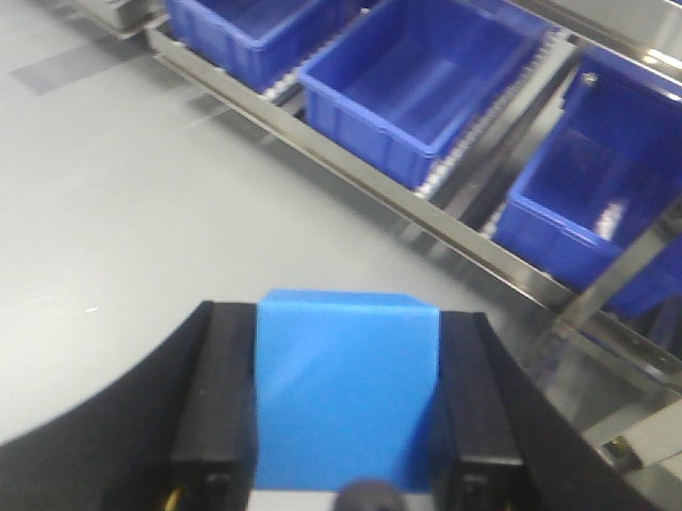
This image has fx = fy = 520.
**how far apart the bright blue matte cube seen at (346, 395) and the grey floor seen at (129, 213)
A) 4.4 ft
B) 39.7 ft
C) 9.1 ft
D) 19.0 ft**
A) 4.4 ft

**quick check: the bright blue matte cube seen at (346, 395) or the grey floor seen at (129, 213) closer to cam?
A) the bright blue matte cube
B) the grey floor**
A) the bright blue matte cube

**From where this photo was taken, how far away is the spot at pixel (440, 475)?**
0.3 ft

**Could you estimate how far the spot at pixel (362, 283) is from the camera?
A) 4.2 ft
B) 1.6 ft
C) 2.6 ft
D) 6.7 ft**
A) 4.2 ft

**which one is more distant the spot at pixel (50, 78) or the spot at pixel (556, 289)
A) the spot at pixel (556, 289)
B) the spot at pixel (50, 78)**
B) the spot at pixel (50, 78)

